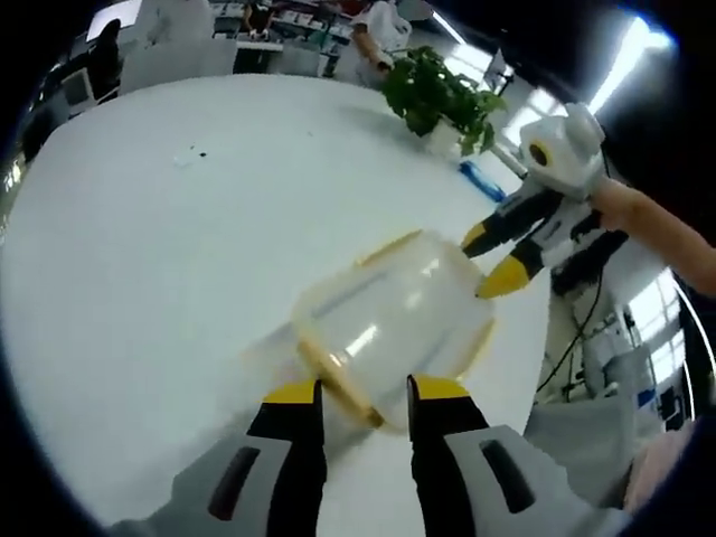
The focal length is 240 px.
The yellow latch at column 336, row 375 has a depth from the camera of 0.111 meters.
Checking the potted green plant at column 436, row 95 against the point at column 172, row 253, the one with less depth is the point at column 172, row 253.
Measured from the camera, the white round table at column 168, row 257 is 0.166 meters away.
